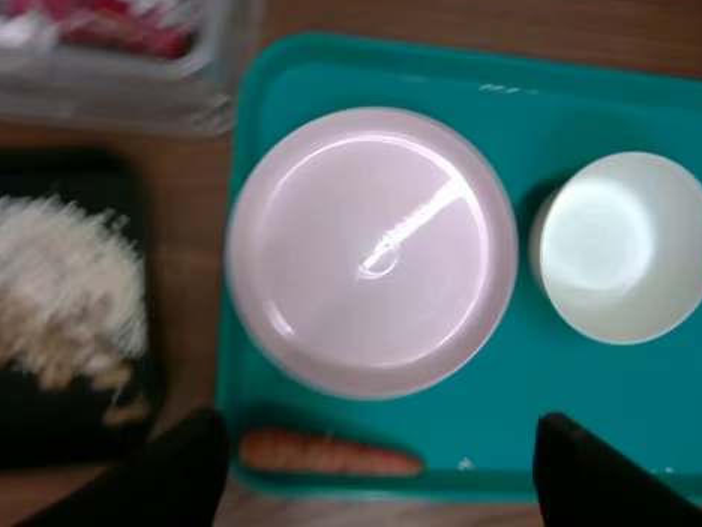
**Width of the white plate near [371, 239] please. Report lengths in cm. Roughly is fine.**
19

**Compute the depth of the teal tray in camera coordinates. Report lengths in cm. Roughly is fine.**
36

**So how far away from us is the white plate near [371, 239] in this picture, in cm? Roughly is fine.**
33

